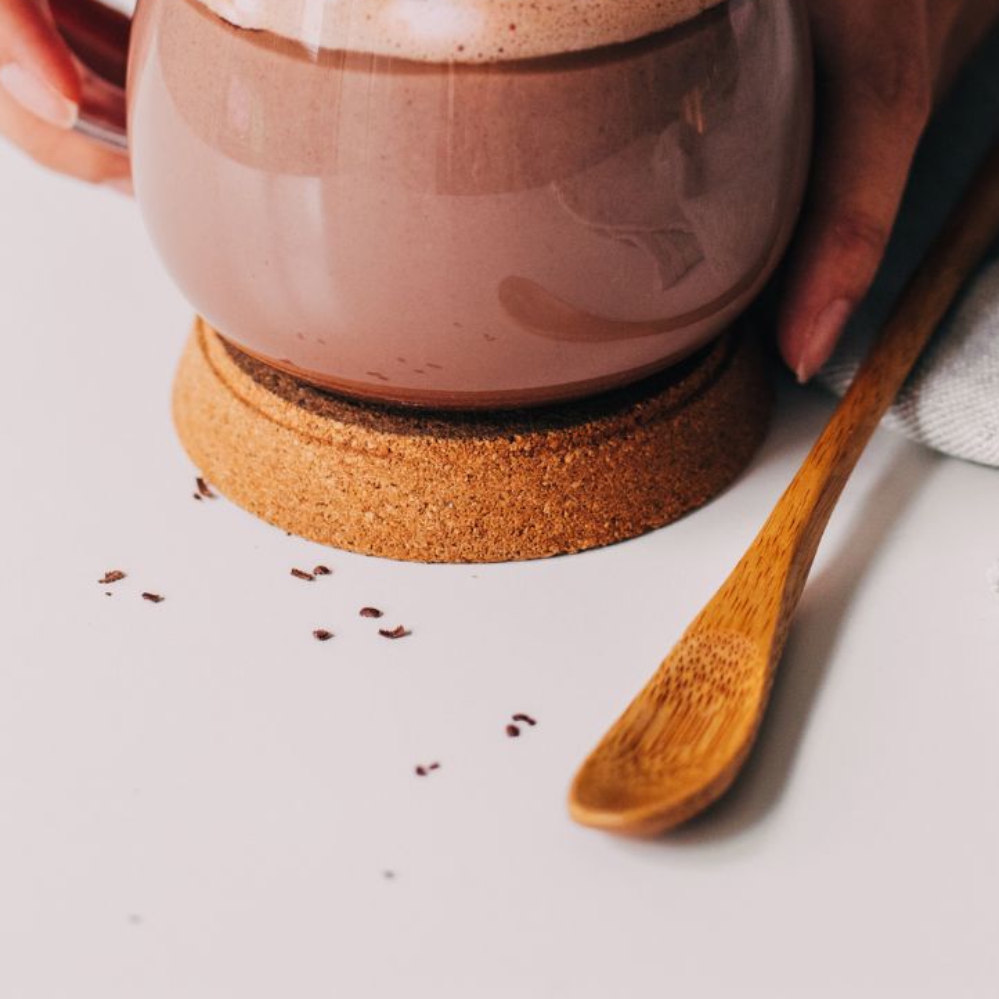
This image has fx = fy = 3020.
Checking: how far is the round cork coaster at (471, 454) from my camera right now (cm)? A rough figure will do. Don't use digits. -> Forty-six centimetres
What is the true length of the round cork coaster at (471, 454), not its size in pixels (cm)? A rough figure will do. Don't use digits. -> Nine centimetres
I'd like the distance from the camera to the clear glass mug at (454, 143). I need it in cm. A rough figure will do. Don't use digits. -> Forty-two centimetres
